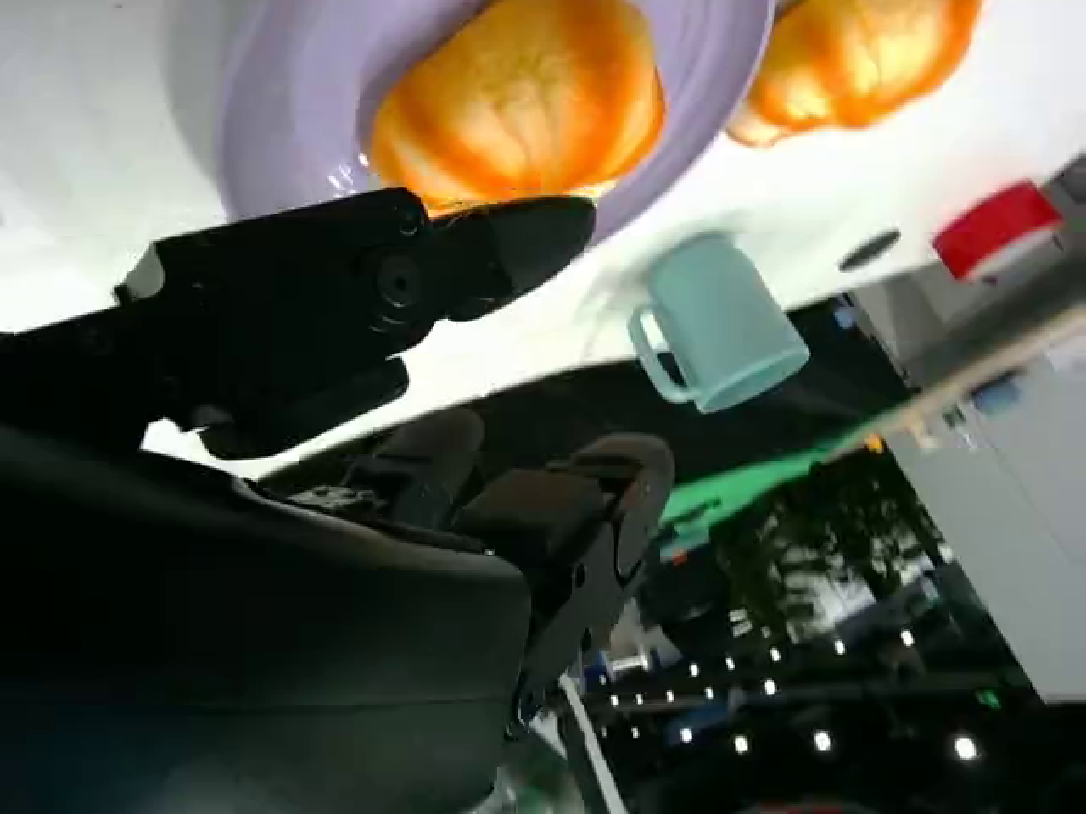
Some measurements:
How broad is the mug, in cm? Digits only.
9.3

whats closer to the camera the mug or the plated bread
plated bread

